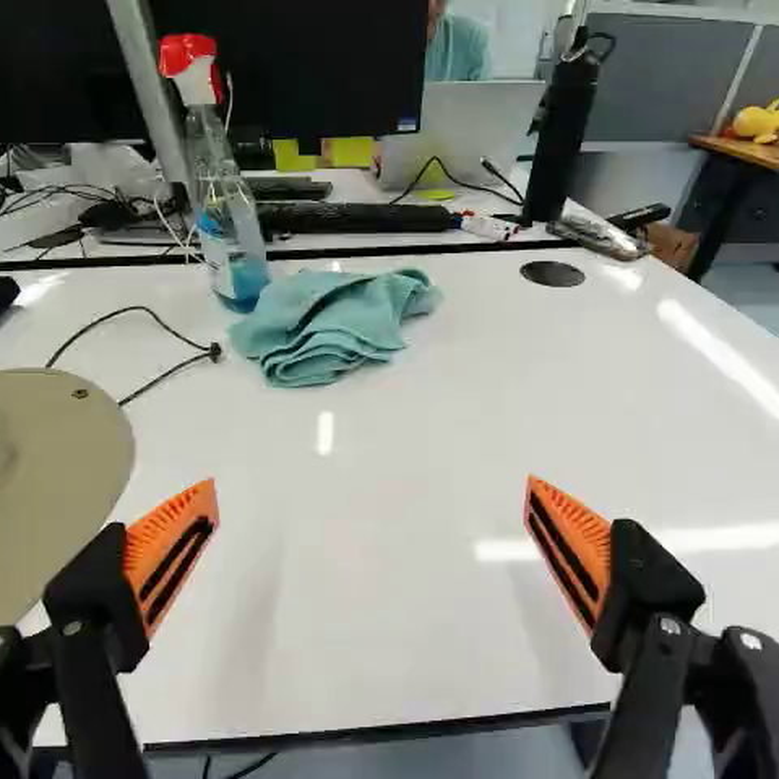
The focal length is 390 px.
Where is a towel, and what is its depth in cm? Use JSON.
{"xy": [315, 325], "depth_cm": 39.0}
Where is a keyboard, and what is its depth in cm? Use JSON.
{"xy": [279, 218], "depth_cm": 68.8}
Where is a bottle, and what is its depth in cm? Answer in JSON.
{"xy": [223, 198], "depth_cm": 42.1}
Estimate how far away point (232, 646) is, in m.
0.21
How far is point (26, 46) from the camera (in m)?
0.51
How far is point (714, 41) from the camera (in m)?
1.57
